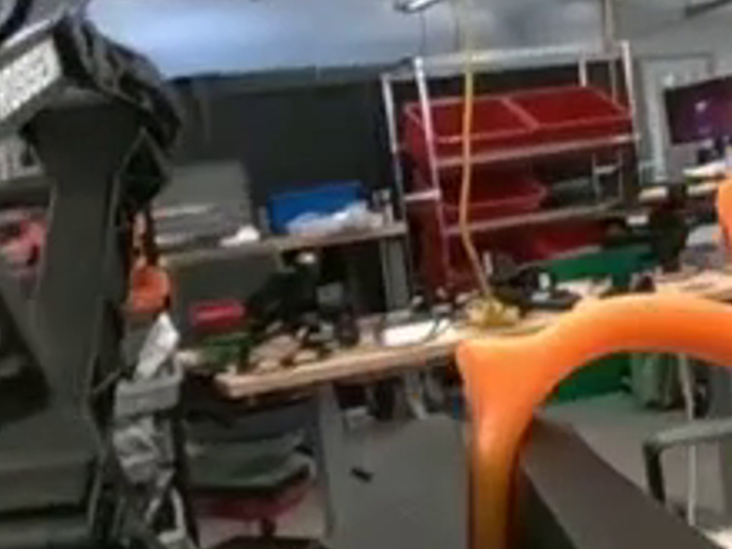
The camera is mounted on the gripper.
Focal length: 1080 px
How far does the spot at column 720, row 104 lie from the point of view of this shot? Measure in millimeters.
The camera is 4271mm from the spot at column 720, row 104.
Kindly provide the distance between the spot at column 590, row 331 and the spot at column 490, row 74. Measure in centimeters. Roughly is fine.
It comes to 422cm.
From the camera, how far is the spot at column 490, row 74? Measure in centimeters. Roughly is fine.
That's 422cm.
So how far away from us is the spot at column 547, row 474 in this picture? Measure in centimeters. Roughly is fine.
Somewhere near 9cm.
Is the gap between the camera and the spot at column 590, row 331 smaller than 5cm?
no
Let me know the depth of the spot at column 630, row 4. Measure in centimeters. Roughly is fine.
It's 465cm away.
